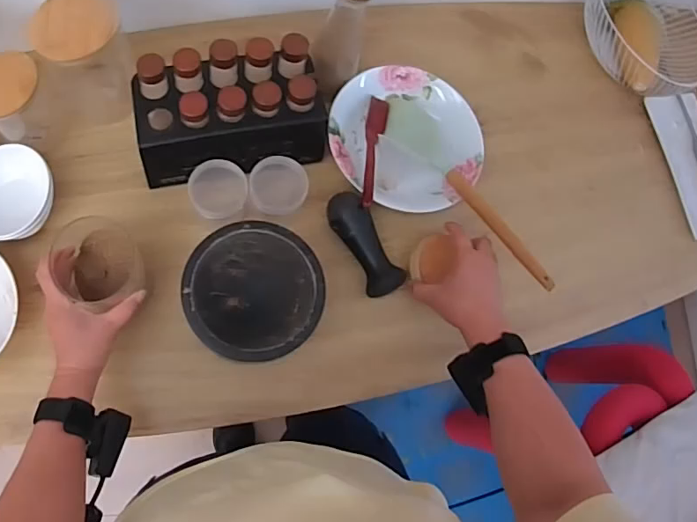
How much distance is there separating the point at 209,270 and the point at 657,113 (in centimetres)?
77.9

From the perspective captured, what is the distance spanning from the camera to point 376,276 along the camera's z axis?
60.0 cm

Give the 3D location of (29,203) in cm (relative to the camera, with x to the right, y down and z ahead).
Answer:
(-34.5, -5.8, 51.3)

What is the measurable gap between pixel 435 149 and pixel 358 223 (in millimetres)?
146

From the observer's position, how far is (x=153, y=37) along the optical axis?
677 mm

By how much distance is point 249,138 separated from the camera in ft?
1.854

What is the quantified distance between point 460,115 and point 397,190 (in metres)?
0.130

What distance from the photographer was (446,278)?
0.593m

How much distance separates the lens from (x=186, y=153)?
0.555 metres

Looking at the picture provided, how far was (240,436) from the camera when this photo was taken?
1.331m

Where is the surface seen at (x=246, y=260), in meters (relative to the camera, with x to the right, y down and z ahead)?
(-0.104, 0.000, 0.549)

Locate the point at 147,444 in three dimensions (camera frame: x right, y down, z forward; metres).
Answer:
(-0.461, 0.457, 1.192)

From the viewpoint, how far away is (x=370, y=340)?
0.609 m

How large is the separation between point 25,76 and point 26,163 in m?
0.101

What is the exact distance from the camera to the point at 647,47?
772 millimetres

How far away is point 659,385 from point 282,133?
0.806 meters

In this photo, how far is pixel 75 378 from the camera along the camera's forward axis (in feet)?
1.451

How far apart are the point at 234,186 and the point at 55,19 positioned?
10.84 inches
